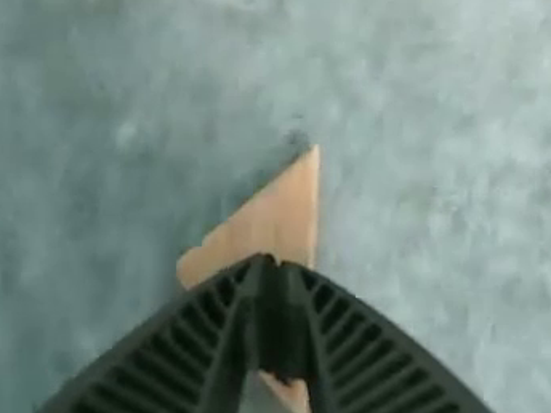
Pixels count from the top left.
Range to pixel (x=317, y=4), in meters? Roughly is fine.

approx. 0.15 m

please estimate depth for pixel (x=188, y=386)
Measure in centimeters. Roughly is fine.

approx. 10 cm

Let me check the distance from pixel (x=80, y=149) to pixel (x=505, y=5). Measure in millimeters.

approx. 93 mm

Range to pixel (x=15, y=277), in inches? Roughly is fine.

approx. 5 in

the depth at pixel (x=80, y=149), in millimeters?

approx. 138 mm

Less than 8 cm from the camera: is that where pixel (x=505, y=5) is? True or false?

false

